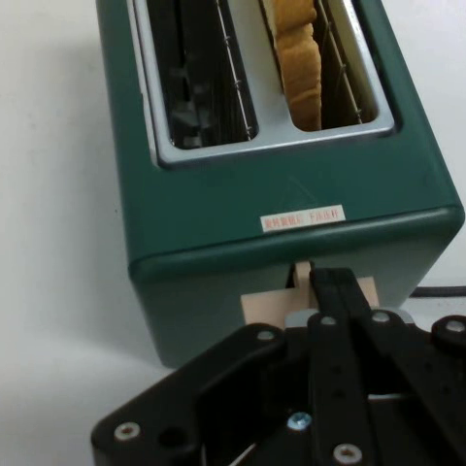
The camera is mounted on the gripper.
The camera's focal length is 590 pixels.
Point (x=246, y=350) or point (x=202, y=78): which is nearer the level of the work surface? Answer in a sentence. Of point (x=246, y=350) and point (x=202, y=78), point (x=202, y=78) is lower.
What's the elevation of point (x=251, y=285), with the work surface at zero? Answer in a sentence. Point (x=251, y=285) is 13.4 cm above the work surface.
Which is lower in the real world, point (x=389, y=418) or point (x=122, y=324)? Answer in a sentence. The one that's lower is point (x=122, y=324).
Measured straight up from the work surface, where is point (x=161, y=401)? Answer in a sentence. Relative to the work surface, the height of point (x=161, y=401) is 22.7 cm.
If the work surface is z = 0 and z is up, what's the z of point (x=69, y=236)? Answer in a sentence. Relative to the work surface, the height of point (x=69, y=236) is 0.0 cm.
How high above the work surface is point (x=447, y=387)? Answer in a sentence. Relative to the work surface, the height of point (x=447, y=387) is 23.6 cm.
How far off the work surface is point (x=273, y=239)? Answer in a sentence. Measured up from the work surface, point (x=273, y=239) is at 15.9 cm.
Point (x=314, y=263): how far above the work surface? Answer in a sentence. Measured up from the work surface, point (x=314, y=263) is at 14.6 cm.
